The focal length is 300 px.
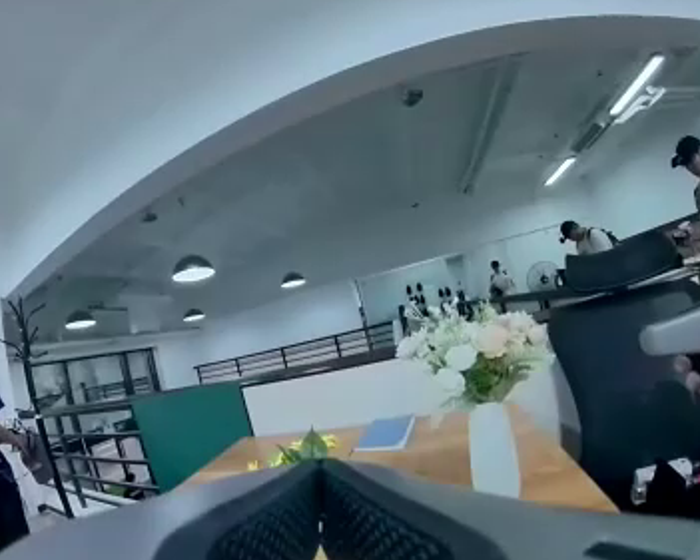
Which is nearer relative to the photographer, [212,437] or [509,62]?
[212,437]

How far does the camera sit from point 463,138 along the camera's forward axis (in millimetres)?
4177

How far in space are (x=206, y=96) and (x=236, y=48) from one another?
324mm

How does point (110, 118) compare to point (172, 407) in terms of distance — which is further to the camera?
point (110, 118)

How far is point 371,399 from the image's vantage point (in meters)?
0.980

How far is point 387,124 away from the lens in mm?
3552

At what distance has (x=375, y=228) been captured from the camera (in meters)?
5.795

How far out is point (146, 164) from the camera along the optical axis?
1.408m

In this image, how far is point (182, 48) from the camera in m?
1.478

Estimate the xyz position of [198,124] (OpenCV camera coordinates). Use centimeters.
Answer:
(-74.6, -81.2, 134.1)

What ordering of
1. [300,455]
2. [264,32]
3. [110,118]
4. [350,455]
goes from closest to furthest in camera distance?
[300,455], [350,455], [264,32], [110,118]

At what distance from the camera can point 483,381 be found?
399 millimetres

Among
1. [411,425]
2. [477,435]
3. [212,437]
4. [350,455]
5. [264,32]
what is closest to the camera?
[477,435]

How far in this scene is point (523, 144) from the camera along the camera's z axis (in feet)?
14.960

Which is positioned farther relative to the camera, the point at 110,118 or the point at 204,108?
the point at 110,118

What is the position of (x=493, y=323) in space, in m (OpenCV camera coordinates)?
(0.199, 0.058, 0.398)

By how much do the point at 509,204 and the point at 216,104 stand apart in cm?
545.3

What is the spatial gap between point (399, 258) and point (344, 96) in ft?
14.509

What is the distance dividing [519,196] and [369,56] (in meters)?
5.244

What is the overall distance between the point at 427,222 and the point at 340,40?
4665 millimetres

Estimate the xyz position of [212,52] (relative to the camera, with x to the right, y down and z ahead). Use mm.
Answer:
(-735, -1318, 1402)

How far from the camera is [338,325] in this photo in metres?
5.845

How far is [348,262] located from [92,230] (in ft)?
14.730
